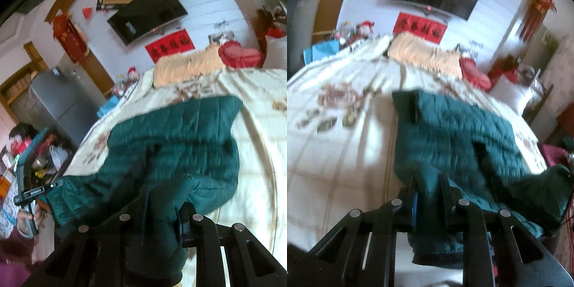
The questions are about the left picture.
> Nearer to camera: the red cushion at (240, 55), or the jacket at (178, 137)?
The jacket.
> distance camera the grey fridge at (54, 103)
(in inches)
58.7 inches.
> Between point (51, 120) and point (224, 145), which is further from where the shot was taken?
Point (51, 120).
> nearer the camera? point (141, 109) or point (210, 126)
Point (210, 126).
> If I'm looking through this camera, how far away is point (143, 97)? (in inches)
39.2 inches.
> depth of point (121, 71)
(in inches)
61.5 inches.
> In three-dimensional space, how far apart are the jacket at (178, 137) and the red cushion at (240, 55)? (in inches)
36.1 inches.
